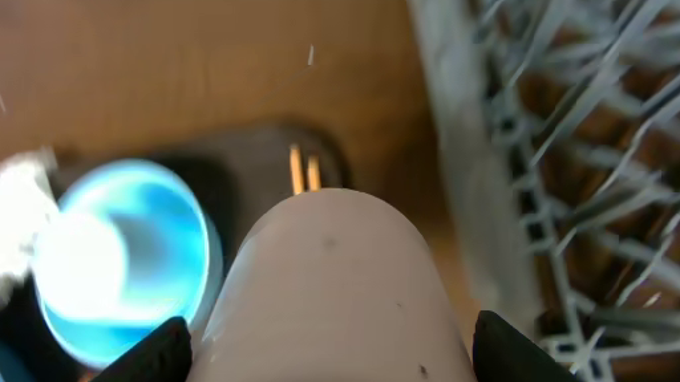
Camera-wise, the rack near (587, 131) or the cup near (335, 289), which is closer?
That's the cup.
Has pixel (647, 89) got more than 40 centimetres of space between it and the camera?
Nope.
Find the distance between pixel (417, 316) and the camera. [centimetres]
Pixel (417, 316) sits about 8.5 centimetres away.
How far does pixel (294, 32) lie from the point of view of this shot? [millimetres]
It's roughly 332 millimetres from the lens.
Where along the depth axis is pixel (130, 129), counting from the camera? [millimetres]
Pixel (130, 129) sits about 336 millimetres away.
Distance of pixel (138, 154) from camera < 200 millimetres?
Nope.
